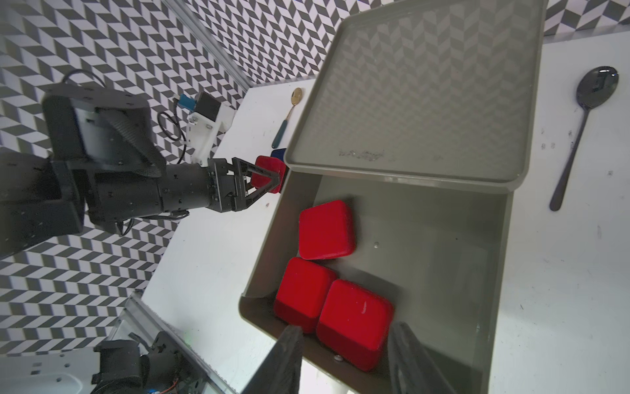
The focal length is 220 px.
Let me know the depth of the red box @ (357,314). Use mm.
About 187 mm from the camera.
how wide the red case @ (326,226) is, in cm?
5.8 cm wide.
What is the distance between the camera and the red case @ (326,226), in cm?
22.4 cm, roughly.
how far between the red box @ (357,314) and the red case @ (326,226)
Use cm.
Roughly 8.0 cm.
